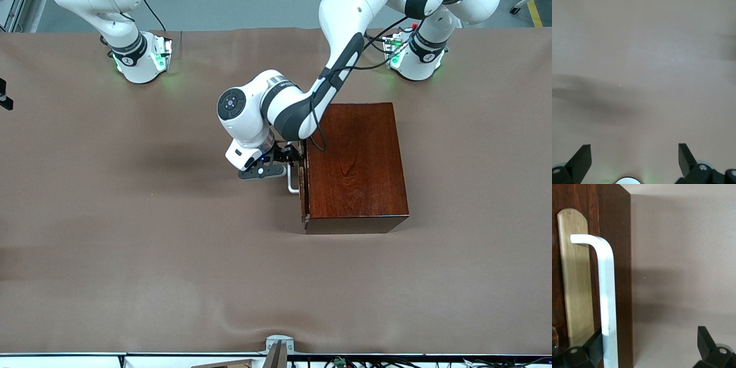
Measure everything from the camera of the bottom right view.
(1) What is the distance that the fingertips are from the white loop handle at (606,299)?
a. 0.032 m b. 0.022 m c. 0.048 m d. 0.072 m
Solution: d. 0.072 m
